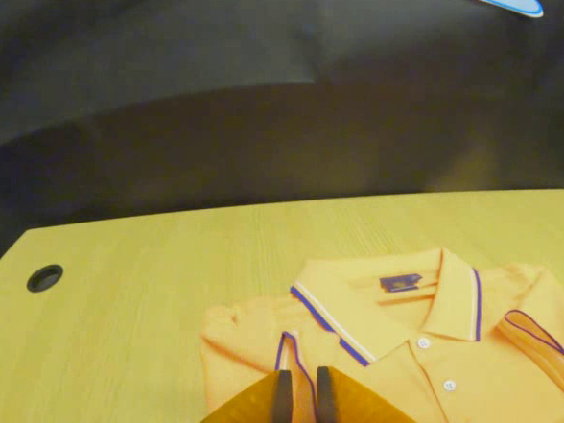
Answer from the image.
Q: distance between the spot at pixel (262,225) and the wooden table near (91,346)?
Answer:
approx. 246 mm
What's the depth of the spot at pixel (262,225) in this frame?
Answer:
approx. 372 mm
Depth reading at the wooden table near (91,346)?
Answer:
approx. 203 mm
